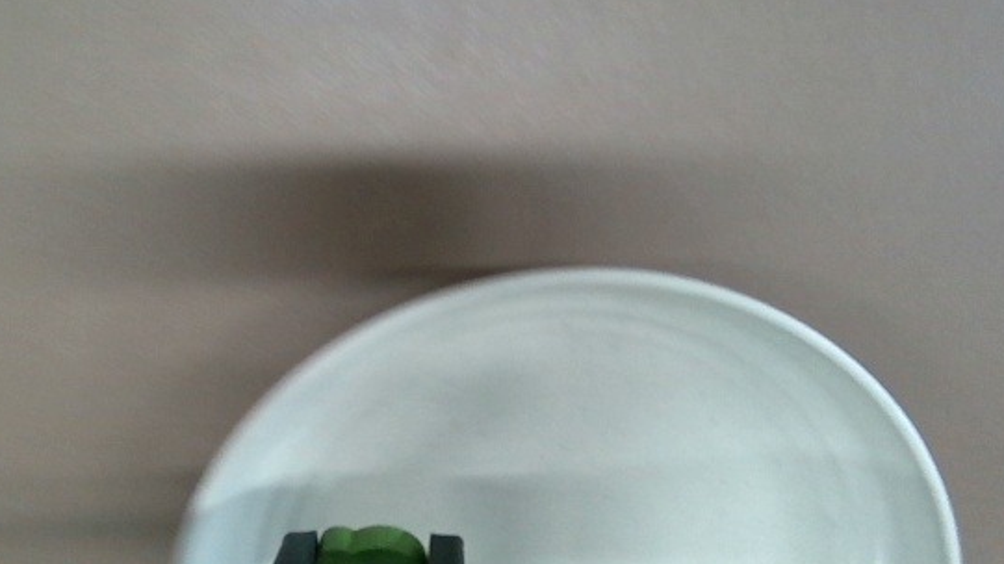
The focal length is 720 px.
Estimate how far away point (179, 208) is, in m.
0.175
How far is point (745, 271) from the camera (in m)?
0.179
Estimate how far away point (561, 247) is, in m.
0.177
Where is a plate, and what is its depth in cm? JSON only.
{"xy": [669, 472], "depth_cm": 18.8}
